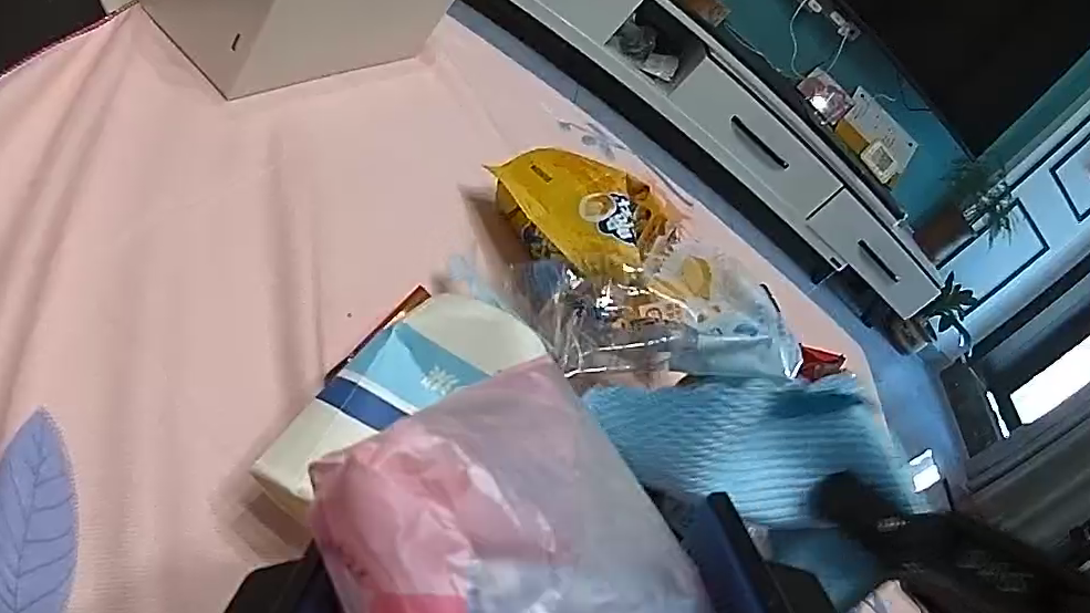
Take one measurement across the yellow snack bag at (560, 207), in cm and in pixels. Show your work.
Actual span ≈ 9.7 cm
Endpoints: (497, 186), (668, 243)
Apparent span = sqrt((668 - 497)^2 + (243 - 186)^2) = 180 px
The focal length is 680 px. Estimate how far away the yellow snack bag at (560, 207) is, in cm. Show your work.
Depth = focal length * actual span / apparent span = 680 * 9.7 / 180 = 36.6 cm
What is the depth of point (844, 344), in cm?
67.2
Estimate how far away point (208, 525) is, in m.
0.191
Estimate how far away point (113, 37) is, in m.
0.281
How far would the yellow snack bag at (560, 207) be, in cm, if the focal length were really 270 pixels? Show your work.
Depth = focal length * actual span / apparent span = 270 * 9.7 / 180 = 14.6 cm
